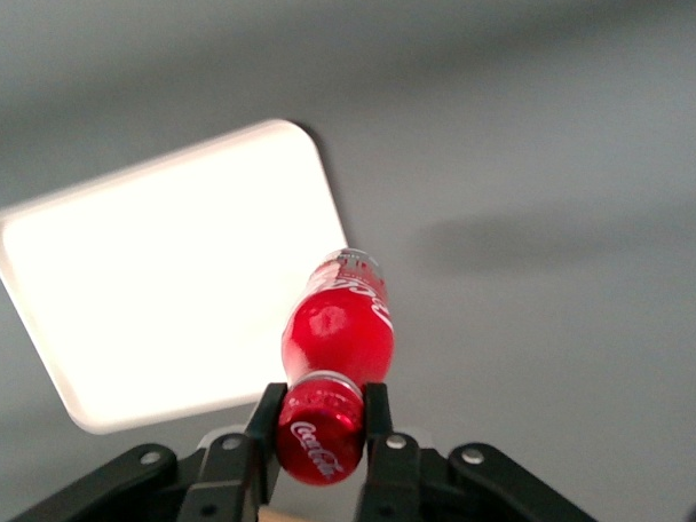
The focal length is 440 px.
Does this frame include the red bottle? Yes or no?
Yes.

